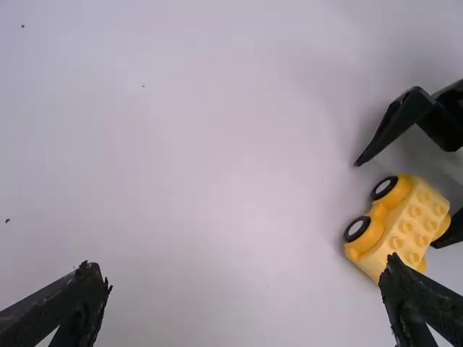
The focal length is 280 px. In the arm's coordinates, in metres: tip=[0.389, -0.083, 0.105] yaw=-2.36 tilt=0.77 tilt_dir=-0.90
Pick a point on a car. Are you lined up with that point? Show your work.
Car: pixel (401, 227)
Going straight down, the gripper lands at: (220, 271)
Offset right in the image ≈ 0.138 m
Offset up in the image ≈ 0.032 m
Image right, in the arm's axes = (cos(yaw), sin(yaw)) = (cos(-2.36), sin(-2.36)) = (-0.710, -0.704)
Image up, in the arm's axes = (-sin(yaw), cos(yaw)) = (0.704, -0.710)
Move = offset right × image right + offset up × image up = 0.138 × (-0.710, -0.704) + 0.032 × (0.704, -0.710) = (-0.075, -0.120) m
Target = tip + move = (0.389, -0.083) + (-0.075, -0.120) = (0.314, -0.203) m
Distance to move = √((-0.075)² + (-0.120)²) = 0.142 m
Lined up (within 0.02 m)? 0.142 ≥ 0.02, so no
